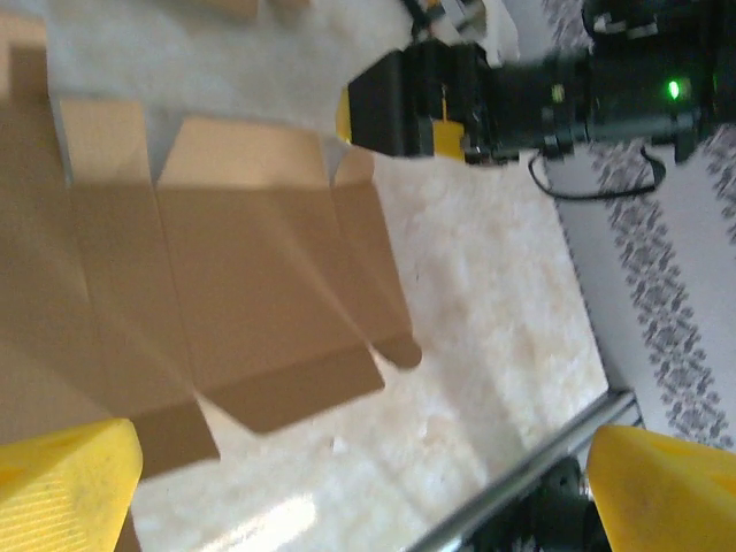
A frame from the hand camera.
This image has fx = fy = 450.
is point (510, 283) closer than 30 centimeters to the camera No
How much is the distance from point (512, 251) to point (51, 93)? 48.4 centimeters
Kindly provide the distance between point (553, 96) and point (726, 199). 47.1 centimeters
Point (198, 390) vs point (553, 96): is the first one nearer the camera? No
